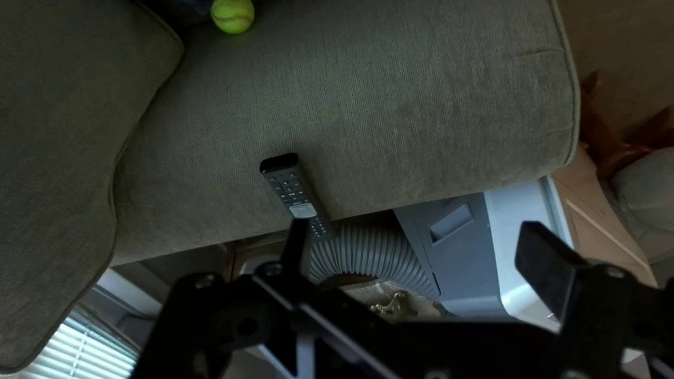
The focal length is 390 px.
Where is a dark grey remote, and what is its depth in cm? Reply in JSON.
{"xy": [284, 175], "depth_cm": 49.3}
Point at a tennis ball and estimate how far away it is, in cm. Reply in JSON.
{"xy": [228, 19], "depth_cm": 55.9}
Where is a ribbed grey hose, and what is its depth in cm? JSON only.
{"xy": [370, 250], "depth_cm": 82.9}
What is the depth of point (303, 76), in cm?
51.6
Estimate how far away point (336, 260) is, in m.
0.84
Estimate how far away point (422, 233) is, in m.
0.78
